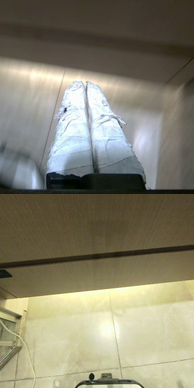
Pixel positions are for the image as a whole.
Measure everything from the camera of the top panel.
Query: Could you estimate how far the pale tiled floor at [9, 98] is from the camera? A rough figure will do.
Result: 98 cm
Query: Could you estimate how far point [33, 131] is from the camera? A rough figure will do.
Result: 90 cm
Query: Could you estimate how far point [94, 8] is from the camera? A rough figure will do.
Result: 40 cm
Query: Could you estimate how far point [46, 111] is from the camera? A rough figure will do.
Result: 94 cm
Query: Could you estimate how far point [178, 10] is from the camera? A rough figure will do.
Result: 40 cm
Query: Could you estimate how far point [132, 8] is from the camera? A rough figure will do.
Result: 40 cm
